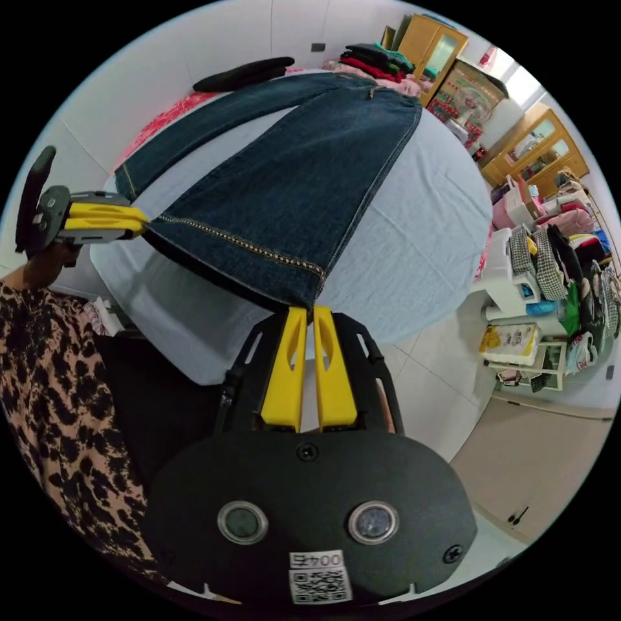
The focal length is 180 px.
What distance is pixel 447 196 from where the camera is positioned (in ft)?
0.85

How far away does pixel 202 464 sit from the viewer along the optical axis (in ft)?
0.13

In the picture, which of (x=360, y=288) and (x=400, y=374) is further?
(x=400, y=374)

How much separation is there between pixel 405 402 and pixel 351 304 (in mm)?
1161

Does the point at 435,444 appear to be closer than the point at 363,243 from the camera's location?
No

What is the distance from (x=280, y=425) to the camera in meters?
0.06

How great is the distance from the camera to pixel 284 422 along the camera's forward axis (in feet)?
0.20

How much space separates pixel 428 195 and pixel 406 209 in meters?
0.09

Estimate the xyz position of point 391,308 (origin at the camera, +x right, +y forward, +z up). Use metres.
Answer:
(0.113, 0.233, 0.013)

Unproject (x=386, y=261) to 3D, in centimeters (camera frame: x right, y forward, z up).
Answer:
(11.1, 23.7, 8.1)

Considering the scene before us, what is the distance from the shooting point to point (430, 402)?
1.04m

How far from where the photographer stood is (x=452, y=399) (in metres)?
1.05

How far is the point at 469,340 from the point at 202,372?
169.9 cm

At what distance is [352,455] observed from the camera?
43 mm

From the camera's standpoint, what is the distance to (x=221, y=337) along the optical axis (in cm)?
21.7

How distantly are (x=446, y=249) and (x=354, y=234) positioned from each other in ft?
0.58

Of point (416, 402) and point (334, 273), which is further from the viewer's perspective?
point (416, 402)

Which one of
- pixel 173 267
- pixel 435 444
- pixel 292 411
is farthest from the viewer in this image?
pixel 435 444

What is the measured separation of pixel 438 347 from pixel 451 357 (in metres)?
0.17

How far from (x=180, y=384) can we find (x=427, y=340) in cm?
131.7

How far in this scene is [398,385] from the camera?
1.03 metres

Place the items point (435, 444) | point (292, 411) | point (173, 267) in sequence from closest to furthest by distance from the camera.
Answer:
1. point (292, 411)
2. point (173, 267)
3. point (435, 444)

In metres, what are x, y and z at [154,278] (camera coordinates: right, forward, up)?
(-0.239, 0.210, 0.061)
